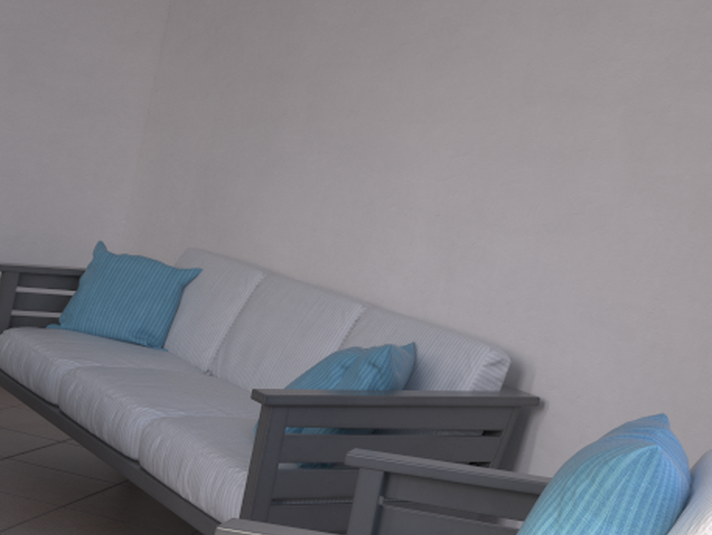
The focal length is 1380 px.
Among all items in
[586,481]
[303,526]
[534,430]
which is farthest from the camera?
[534,430]

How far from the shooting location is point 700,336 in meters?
3.23

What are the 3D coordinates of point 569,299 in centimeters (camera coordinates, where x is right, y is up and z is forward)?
(57, -9, 366)

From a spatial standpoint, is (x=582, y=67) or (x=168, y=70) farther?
(x=168, y=70)

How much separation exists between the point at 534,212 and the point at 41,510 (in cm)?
169

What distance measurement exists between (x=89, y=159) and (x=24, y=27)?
2.09ft

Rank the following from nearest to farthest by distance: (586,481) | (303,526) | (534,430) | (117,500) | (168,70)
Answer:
(586,481) → (303,526) → (534,430) → (117,500) → (168,70)

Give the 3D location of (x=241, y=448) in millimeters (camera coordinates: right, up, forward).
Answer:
(-282, -451, 3546)

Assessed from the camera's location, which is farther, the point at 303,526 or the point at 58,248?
the point at 58,248

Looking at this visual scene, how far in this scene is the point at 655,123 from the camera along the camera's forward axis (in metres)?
3.46

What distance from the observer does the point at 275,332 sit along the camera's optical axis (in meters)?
4.44

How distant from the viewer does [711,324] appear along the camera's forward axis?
10.5 feet

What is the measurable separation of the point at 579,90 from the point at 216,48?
2.41 meters

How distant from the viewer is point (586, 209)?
3.64 meters

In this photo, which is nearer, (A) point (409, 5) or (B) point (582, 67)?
(B) point (582, 67)

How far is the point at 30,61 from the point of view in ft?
19.8

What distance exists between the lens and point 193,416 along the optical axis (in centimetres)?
393

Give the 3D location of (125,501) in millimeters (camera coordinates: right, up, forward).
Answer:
(-714, -726, 4480)

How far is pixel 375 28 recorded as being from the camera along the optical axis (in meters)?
4.71

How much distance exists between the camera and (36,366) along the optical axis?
4.62 meters

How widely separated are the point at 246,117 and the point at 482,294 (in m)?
1.80

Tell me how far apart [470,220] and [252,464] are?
1.14 metres

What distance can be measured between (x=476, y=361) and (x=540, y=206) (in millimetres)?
493
